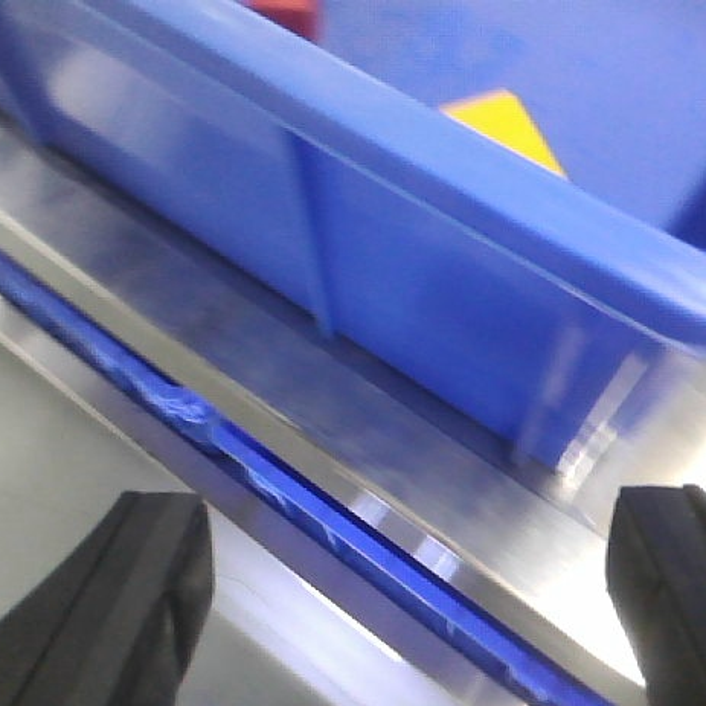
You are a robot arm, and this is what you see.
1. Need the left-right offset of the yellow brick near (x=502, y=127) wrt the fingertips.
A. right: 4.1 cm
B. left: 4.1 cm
A
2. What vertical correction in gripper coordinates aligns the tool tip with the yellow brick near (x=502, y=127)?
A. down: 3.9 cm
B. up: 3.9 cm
B
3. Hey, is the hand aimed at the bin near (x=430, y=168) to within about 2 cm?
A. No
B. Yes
A
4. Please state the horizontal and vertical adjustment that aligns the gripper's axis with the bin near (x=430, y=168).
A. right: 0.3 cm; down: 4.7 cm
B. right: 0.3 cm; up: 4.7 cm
B
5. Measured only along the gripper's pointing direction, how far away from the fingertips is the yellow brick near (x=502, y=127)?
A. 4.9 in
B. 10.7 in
B
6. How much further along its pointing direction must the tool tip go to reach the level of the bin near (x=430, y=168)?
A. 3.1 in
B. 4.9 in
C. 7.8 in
A
